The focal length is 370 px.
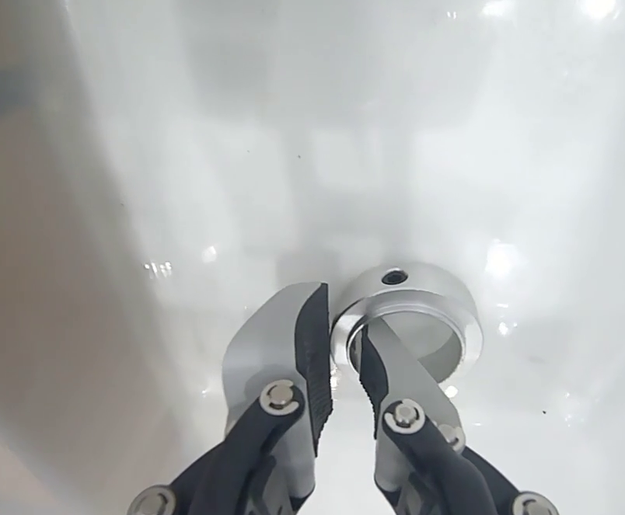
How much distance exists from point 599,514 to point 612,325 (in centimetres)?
7.1

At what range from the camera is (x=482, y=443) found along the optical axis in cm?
14.2

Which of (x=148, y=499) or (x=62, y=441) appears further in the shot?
(x=62, y=441)

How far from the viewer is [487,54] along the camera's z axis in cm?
8.6

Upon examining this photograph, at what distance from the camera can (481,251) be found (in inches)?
4.27

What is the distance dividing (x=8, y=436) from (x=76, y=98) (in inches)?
3.25

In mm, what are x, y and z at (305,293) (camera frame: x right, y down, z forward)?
(-2, 11, 112)

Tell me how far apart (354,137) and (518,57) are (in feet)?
0.131

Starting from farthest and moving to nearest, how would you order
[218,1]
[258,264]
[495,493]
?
[258,264], [218,1], [495,493]

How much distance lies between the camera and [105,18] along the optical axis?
0.305 ft

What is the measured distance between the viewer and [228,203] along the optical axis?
4.39 inches

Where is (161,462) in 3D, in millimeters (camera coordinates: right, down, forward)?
(-59, 78, 135)

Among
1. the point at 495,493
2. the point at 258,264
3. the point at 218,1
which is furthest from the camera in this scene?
the point at 258,264

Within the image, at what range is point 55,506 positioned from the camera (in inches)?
3.63

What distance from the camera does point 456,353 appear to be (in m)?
0.111

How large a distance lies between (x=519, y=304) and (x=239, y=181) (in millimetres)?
95

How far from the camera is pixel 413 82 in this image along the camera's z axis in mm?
90

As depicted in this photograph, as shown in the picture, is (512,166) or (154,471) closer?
(512,166)

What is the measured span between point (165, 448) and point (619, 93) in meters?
0.179

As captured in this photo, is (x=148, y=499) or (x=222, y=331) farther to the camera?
(x=222, y=331)

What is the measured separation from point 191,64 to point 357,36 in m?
0.039

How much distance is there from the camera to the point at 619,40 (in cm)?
7.9

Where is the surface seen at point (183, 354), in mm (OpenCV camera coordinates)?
(-50, 37, 143)
